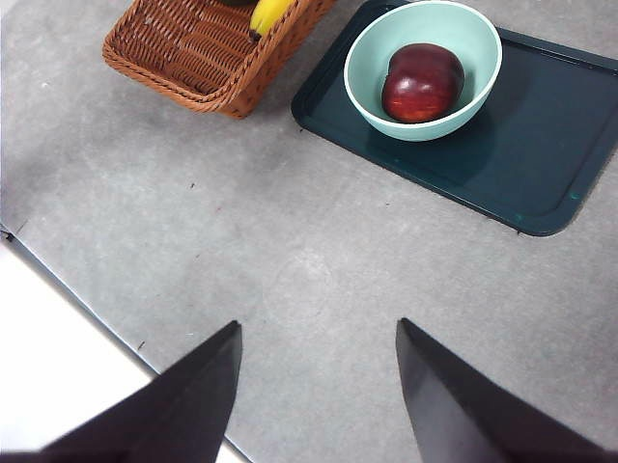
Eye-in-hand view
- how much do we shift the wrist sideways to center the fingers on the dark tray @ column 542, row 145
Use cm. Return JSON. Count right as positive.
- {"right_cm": 17.8}
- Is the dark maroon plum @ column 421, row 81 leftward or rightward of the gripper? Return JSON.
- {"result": "right"}
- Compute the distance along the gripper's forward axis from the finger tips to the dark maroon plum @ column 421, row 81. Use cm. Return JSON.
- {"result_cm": 25.1}
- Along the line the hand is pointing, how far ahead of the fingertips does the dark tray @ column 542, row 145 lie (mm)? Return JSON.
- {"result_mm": 243}
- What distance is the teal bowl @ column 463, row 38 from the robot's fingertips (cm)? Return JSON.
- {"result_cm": 32.0}
